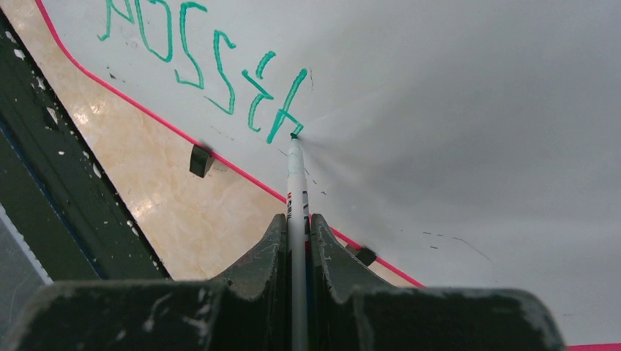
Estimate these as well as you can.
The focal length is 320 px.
Question: camera distance: the surface at [430, 112] less than the white marker at [296, 168]?
Answer: yes

Question: distance from camera to the surface at [428, 161]? Round it.
Answer: 15 cm

Question: between the surface at [34, 208] and the surface at [578, 287] which is further from camera
Answer: the surface at [34, 208]

Question: What distance separates the surface at [481, 84] from the camera? Round it.
Answer: 11 cm

